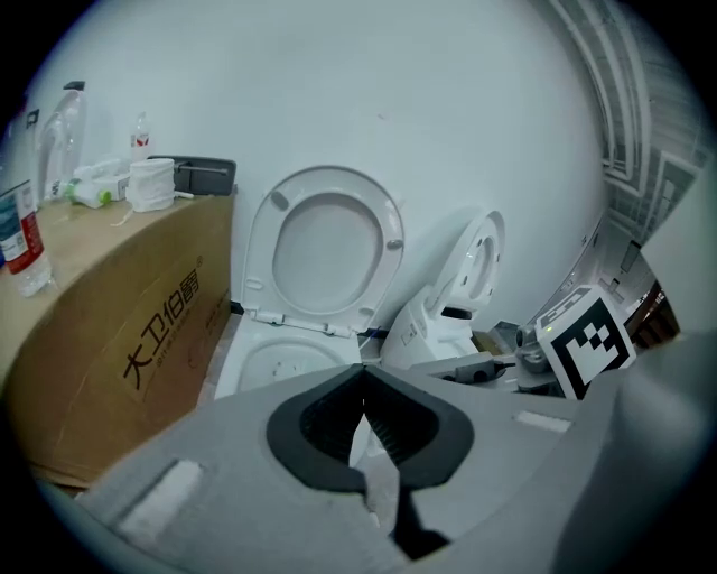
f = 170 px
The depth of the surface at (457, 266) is 0.62 meters.
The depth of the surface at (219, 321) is 0.62 meters.
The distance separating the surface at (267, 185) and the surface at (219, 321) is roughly 0.61 meters.
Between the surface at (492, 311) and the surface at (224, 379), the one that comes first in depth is the surface at (224, 379).
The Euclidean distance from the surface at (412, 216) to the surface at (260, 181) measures 0.60 meters.
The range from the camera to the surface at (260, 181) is 0.48 meters.
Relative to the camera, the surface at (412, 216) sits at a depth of 0.67 meters.
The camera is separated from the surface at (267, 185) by 0.49 meters.
